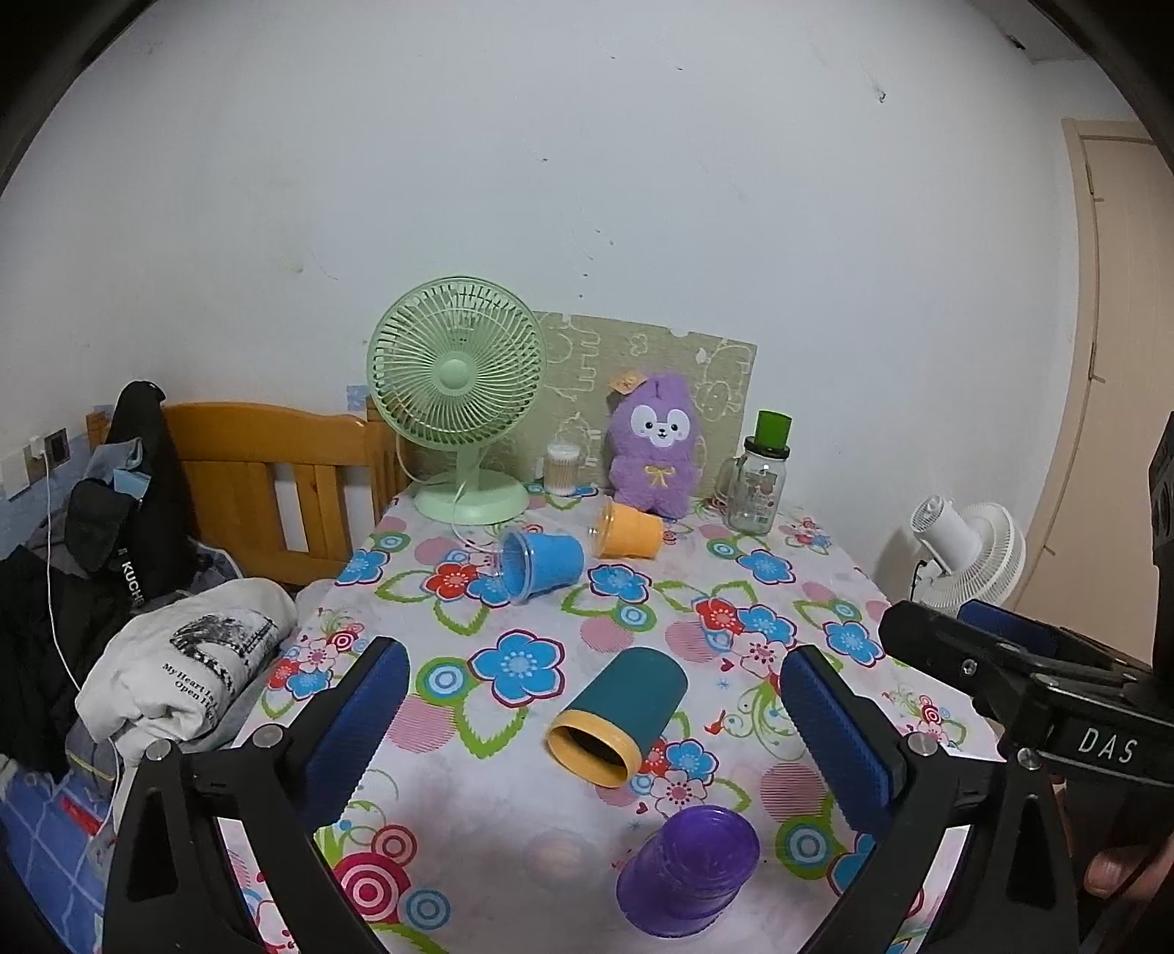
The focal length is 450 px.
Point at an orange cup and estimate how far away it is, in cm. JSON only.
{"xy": [630, 529], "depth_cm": 54.2}
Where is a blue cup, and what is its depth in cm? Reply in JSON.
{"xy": [541, 563], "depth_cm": 44.6}
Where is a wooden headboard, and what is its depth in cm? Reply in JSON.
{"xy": [271, 478], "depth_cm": 70.6}
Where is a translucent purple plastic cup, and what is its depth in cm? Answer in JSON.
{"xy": [686, 869], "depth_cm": 15.6}
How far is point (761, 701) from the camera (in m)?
0.360
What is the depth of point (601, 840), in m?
0.235
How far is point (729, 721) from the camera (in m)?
0.339
